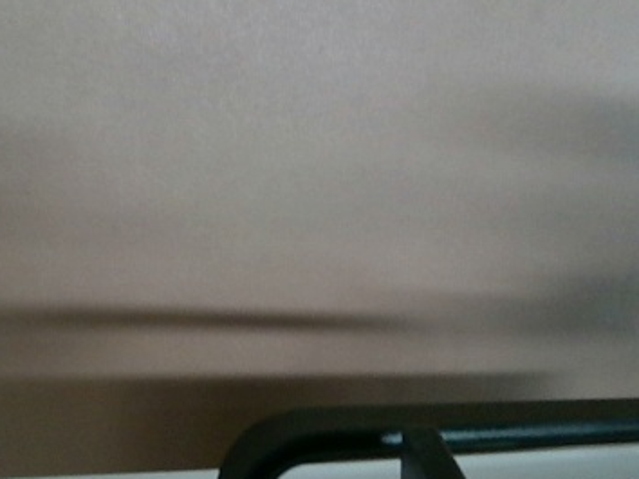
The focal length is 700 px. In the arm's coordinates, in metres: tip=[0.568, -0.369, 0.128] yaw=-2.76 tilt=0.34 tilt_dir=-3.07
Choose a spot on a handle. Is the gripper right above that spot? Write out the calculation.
Handle: at (291, 440)
Where the gripper would land: (114, 273)
Offset right in the image ≈ 0.027 m
Offset up in the image ≈ -0.010 m
Image right, in the arm's axes = (cos(yaw), sin(yaw)) = (cos(-2.76), sin(-2.76)) = (-0.928, -0.372)
Image up, in the arm's axes = (-sin(yaw), cos(yaw)) = (0.372, -0.928)
Move = offset right × image right + offset up × image up = 0.027 × (-0.928, -0.372) + (-0.010) × (0.372, -0.928) = (-0.029, -0.001) m
New position = tip + move = (0.568, -0.369) + (-0.029, -0.001) = (0.539, -0.370) m
Distance to move = √((-0.029)² + (-0.001)²) = 0.029 m
Lined up (within 0.02 m)? 0.029 ≥ 0.02, so no
